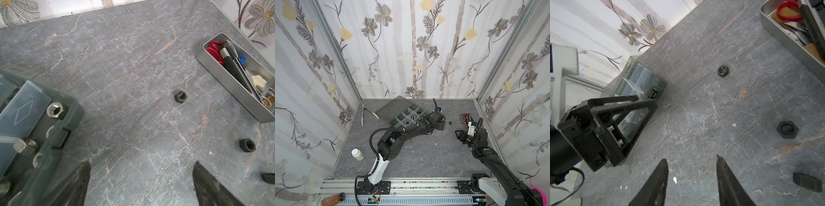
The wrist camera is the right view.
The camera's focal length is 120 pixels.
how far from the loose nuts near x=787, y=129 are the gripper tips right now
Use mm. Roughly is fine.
146
